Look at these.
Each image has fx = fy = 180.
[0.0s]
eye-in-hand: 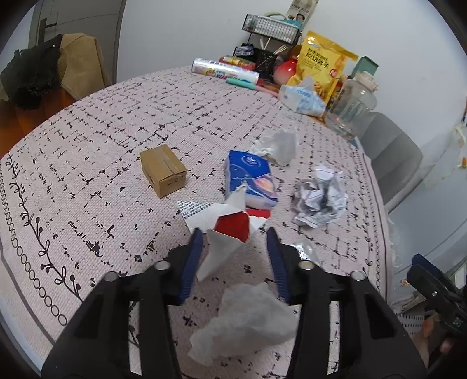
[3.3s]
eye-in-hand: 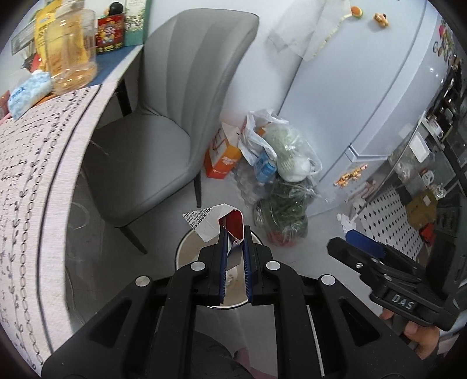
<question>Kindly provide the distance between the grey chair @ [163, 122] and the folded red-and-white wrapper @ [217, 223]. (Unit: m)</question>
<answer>0.633 metres</answer>
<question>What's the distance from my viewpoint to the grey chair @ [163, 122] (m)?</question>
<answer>0.637 metres</answer>
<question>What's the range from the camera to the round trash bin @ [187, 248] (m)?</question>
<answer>0.460 metres</answer>
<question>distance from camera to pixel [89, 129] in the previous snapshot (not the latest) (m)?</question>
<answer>0.198 metres</answer>
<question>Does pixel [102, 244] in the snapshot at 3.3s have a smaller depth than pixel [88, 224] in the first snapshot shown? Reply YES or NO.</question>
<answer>NO</answer>
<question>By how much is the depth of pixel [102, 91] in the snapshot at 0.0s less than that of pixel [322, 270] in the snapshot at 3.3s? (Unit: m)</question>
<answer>0.638 metres</answer>
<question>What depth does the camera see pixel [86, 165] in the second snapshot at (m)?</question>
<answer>0.457 metres</answer>
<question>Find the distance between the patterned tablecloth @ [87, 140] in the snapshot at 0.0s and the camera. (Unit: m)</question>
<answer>0.184 metres</answer>
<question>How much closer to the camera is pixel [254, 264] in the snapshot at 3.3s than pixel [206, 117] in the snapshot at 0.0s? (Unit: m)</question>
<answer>0.211 metres</answer>
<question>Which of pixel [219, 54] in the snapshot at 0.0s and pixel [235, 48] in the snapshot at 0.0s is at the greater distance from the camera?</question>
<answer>pixel [219, 54] in the snapshot at 0.0s</answer>
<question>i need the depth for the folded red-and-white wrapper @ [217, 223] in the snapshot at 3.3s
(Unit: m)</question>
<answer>0.132 metres</answer>
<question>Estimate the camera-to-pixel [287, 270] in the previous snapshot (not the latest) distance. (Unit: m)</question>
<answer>0.074 metres</answer>
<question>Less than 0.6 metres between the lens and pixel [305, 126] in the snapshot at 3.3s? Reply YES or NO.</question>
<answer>NO</answer>
